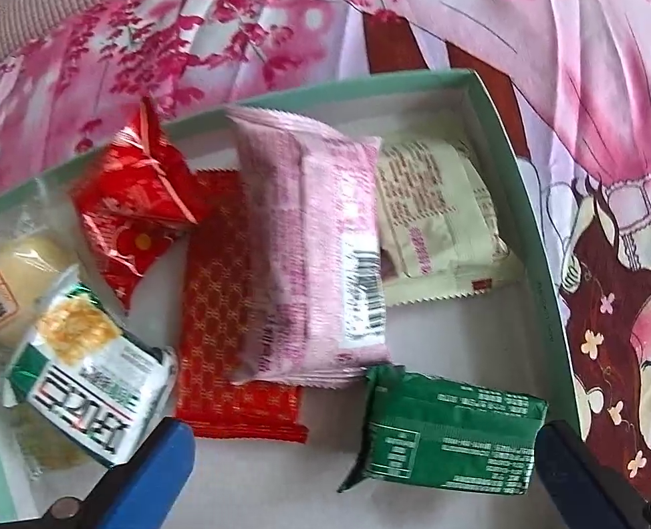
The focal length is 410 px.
The point at (49,479) and the point at (529,227): distance (centimetres)? Answer in a sentence.

The direct distance between the point at (49,479) and the point at (529,227) works out to 28.1 centimetres.

Length of the straight line joining the point at (339,473) and the point at (295,400) (centimetres)? Answer in a sentence.

Measured in 3D, the distance from the point at (339,473) to the point at (295,400) is 4.1 centimetres.

which is nearer, the point at (66,400) or the point at (375,34)
Answer in a sentence.

Of the two, the point at (66,400) and the point at (375,34), the one nearest the camera is the point at (66,400).

please estimate depth for the point at (295,400)
In centimetres, please. Answer in a sentence.

The range from the camera to the point at (295,400) is 16.3 centimetres.

i need the depth for the point at (339,473)
In centimetres, please. Answer in a sentence.

The distance from the camera to the point at (339,473) is 16.6 centimetres.

how far between the point at (180,186) and the point at (66,400)
In centimetres, please. Answer in a sentence.

Measured in 3D, the distance from the point at (180,186) to the point at (66,400) is 9.6 centimetres.

what depth is the point at (529,227) at
In centimetres, please. Answer in a sentence.

The distance from the camera to the point at (529,227) is 16.0 centimetres.

